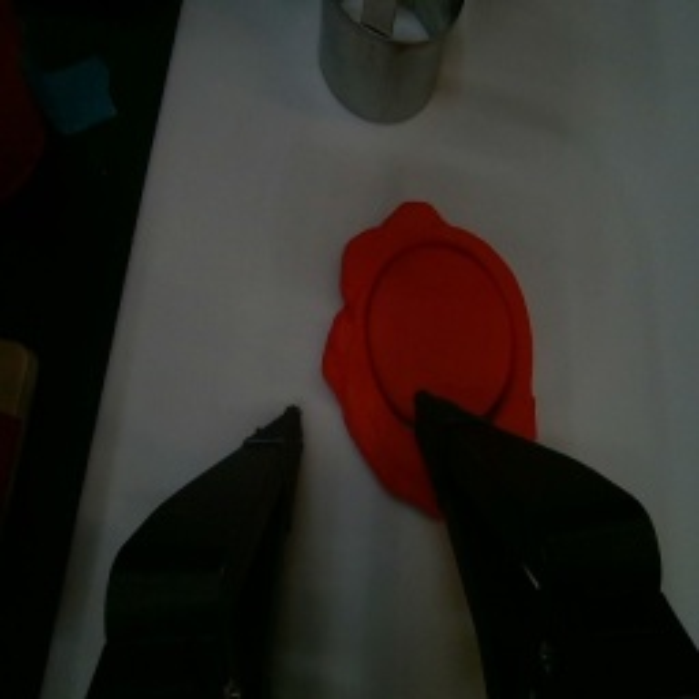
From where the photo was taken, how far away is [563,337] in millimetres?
171

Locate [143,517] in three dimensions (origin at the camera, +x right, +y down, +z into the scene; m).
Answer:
(-0.067, 0.041, 0.138)

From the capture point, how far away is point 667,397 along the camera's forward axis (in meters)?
0.170

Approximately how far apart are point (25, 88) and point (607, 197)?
23.4 cm

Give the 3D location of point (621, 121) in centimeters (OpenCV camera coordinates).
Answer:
(12.8, -8.1, 19.9)

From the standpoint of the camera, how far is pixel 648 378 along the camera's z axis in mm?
171

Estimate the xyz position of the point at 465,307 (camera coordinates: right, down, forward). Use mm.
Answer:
(43, -12, 156)

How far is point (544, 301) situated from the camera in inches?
6.81

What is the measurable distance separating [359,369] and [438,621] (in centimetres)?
6.8

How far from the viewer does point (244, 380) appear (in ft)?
0.499

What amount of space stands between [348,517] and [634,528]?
3.56 inches

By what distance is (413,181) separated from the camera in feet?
0.584

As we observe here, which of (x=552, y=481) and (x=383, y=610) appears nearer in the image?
(x=552, y=481)

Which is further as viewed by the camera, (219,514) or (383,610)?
(383,610)

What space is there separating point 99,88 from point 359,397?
14.1cm

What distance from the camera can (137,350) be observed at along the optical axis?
5.91 inches

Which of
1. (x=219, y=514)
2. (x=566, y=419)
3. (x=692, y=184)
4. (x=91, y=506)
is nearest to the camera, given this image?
(x=219, y=514)

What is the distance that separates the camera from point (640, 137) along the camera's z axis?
198 mm

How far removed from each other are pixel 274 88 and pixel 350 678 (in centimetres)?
17.1

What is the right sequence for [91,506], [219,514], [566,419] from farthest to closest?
[566,419]
[91,506]
[219,514]

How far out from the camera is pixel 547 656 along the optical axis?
0.074 metres

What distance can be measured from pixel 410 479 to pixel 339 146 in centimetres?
10.5
